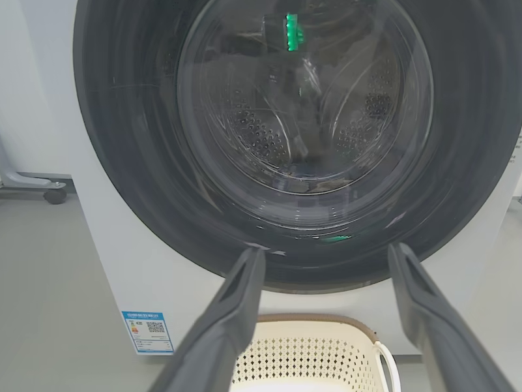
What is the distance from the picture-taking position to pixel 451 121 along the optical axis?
34.3 cm

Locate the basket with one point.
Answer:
[319, 366]

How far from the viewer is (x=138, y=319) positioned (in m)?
0.534

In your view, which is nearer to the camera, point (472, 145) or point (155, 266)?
point (472, 145)

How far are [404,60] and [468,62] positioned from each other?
2.77 inches

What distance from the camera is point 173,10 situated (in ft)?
1.147

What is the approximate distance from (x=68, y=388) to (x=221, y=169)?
41.4cm

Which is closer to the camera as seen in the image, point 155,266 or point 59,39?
point 59,39

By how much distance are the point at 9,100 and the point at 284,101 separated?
104.2 cm

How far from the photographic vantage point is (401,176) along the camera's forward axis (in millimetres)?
389

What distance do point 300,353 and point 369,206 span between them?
282mm

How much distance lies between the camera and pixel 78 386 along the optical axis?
0.518 m

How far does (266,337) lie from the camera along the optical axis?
511mm

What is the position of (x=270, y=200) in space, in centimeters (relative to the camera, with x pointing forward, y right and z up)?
(44.9, 1.4, -0.7)

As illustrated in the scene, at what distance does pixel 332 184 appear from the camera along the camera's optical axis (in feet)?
1.426

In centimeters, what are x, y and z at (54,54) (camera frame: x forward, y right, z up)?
(35.6, -20.0, 14.0)

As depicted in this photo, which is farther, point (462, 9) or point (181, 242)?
point (181, 242)

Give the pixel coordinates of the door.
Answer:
(306, 99)

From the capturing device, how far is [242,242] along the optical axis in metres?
0.433
